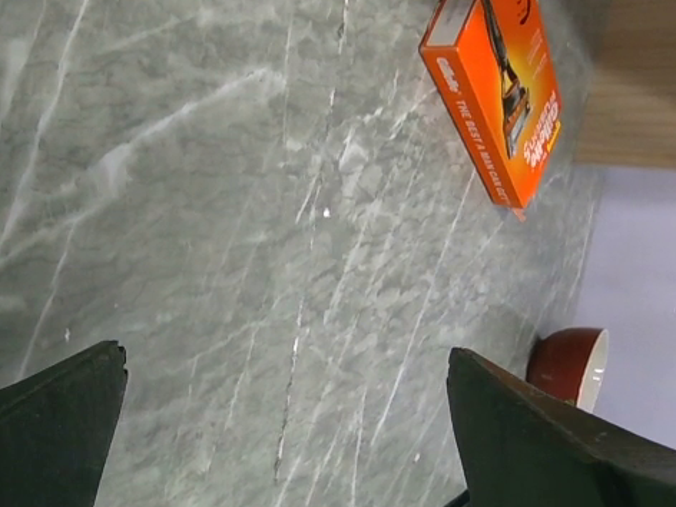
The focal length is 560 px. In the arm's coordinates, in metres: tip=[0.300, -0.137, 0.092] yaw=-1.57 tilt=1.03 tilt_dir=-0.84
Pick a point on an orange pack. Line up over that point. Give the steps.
Orange pack: pixel (486, 52)
Spot straight below the gripper: (110, 300)
Error right in the image ≈ 0.242 m
Error up in the image ≈ 0.107 m
Image right, in the arm's axes = (cos(yaw), sin(yaw)) = (cos(-1.57), sin(-1.57)) = (0.001, -1.000)
Image up, in the arm's axes = (-sin(yaw), cos(yaw)) = (1.000, 0.001)
Move = error right × image right + error up × image up = 0.242 × (0.001, -1.000) + 0.107 × (1.000, 0.001) = (0.107, -0.242) m
Goal = tip + move = (0.300, -0.137) + (0.107, -0.242) = (0.407, -0.379) m
Distance to move = √(0.107² + (-0.242)²) = 0.265 m
Lined up before moving (within 0.02 m)? 0.265 ≥ 0.02, so no
